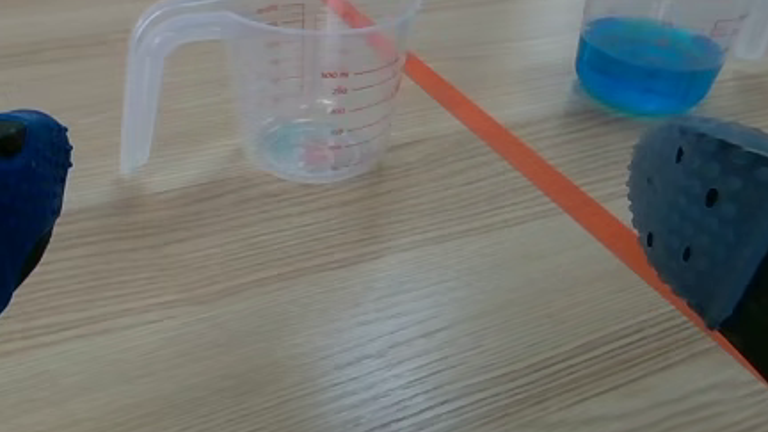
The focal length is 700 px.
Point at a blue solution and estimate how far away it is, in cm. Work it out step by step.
Pixel: (642, 66)
Opposite edges: (633, 112), (659, 23)
Size in pixels = sqrt((659 - 633)^2 + (112 - 23)^2) = 93 px
Physical size: about 5.2 cm
Distance = focal length * physical size / size in pixels = 700 * 5.2 / 93 = 39.1 cm
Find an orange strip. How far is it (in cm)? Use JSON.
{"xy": [603, 226], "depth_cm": 31.7}
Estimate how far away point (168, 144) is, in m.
0.365
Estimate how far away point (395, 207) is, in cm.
32.5
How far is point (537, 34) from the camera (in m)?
0.502
